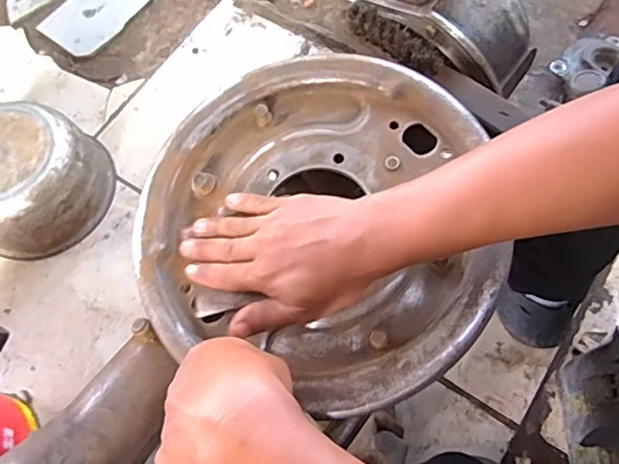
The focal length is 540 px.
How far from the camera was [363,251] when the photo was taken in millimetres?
361

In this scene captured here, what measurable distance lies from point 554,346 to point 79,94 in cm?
87.0

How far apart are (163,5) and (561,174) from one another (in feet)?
3.048

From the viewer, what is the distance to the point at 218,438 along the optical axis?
0.844 ft

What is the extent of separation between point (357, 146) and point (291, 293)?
0.150m

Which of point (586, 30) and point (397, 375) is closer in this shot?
point (397, 375)

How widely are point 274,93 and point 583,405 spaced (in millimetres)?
501

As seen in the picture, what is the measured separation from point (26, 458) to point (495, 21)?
1.759 ft

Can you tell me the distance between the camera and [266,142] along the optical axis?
481 mm

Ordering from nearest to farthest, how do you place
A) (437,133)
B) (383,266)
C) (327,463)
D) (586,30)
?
(327,463) → (383,266) → (437,133) → (586,30)

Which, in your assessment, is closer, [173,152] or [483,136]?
[483,136]

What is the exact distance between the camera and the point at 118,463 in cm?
42.7

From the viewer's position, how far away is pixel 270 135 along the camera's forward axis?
48.2cm

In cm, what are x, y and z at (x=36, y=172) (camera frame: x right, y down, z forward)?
(-37.8, -8.2, 77.2)

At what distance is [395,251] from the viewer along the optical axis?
0.355 metres

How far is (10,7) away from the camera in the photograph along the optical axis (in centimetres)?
105.6

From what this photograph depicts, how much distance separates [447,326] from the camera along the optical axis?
1.275 feet

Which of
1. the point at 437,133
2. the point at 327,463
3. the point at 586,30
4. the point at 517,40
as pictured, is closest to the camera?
the point at 327,463

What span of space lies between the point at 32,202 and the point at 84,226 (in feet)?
0.331

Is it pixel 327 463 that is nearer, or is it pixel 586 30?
pixel 327 463

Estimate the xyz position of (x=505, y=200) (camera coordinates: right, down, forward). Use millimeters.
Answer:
(119, -19, 320)

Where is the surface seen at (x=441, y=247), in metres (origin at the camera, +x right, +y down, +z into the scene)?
(0.085, 0.010, 0.345)

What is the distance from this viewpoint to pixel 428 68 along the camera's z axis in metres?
0.481
